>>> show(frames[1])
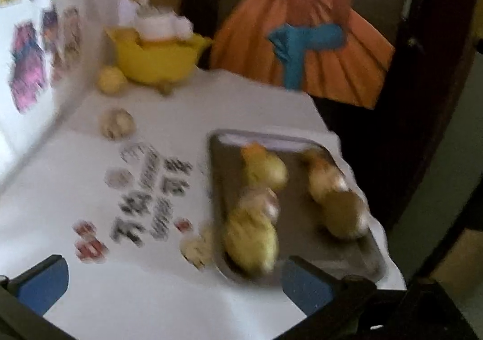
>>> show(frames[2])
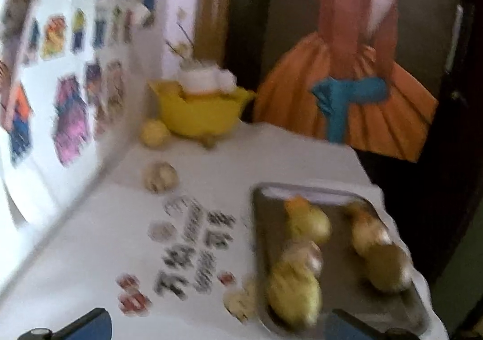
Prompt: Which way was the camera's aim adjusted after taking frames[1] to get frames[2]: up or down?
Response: up

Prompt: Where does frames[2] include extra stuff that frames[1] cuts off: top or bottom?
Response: top

